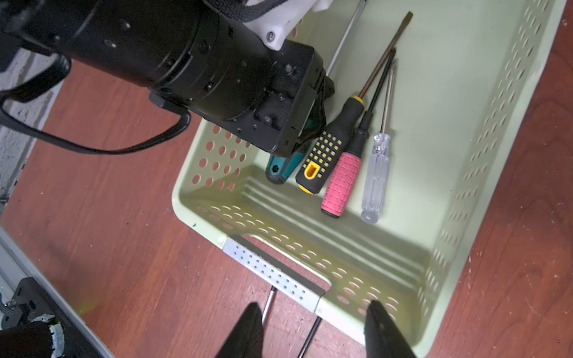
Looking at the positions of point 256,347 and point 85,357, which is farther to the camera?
point 85,357

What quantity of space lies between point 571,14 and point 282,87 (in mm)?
245

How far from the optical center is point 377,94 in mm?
250

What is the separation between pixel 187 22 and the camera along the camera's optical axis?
130 millimetres

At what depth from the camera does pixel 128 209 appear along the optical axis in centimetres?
38.0

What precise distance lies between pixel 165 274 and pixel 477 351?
0.313 metres

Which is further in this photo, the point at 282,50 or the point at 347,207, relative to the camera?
the point at 347,207

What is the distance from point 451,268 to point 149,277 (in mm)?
326

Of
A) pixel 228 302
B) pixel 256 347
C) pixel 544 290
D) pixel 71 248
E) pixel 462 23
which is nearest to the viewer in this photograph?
pixel 256 347

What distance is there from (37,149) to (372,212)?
52.3 centimetres

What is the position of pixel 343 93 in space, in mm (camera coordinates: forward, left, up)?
(269, -57, 80)

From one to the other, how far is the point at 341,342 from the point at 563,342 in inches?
6.40

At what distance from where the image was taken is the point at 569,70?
0.191m

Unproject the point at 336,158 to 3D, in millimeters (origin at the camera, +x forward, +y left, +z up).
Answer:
(248, -46, 18)

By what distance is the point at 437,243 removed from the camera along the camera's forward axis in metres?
0.207

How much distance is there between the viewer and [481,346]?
201 millimetres

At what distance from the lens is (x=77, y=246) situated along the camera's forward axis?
1.345ft

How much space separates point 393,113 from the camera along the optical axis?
0.806 feet

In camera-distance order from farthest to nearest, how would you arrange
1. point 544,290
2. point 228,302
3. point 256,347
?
point 228,302
point 544,290
point 256,347

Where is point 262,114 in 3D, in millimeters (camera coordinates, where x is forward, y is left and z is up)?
(182, 15, 40)

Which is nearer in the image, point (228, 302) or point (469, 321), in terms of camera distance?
point (469, 321)

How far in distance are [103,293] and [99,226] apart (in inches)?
3.09

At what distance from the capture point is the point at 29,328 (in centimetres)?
37.7
